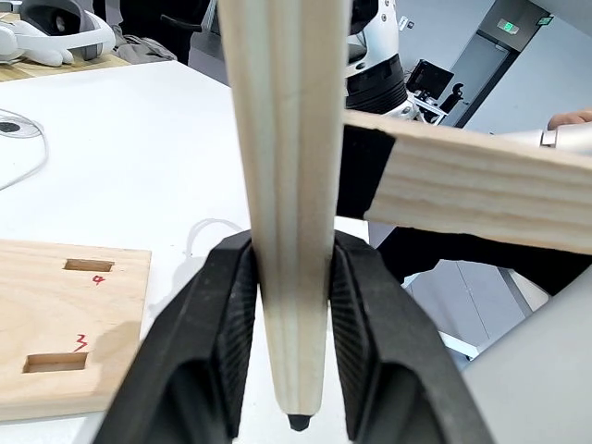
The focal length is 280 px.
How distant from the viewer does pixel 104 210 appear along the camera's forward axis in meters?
0.353

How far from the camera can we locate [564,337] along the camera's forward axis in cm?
22.1

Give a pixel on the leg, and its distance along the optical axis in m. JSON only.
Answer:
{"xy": [282, 139], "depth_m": 0.062}

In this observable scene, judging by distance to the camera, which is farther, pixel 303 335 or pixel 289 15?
pixel 303 335

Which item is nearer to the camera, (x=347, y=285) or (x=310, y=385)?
(x=347, y=285)

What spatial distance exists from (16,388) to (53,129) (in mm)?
406

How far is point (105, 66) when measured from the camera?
699 millimetres

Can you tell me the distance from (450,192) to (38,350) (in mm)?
274

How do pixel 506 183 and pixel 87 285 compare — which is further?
pixel 87 285

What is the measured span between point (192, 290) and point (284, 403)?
0.092 m

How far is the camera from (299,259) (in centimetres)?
7.9

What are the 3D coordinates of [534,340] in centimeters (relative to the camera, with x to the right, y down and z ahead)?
(20.5, 9.5, 23.9)

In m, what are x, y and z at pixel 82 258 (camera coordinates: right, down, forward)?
(-0.198, 0.028, 0.264)

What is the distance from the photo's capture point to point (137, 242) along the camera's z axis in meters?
0.336

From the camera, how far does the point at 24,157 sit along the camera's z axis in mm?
363

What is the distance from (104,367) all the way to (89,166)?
0.312m

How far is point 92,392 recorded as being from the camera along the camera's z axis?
19.4cm

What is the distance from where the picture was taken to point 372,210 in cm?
9.2
